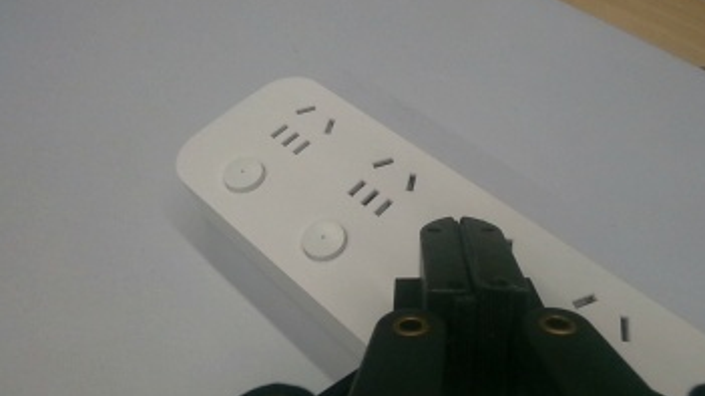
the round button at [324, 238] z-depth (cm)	14.3
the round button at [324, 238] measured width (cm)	1.4
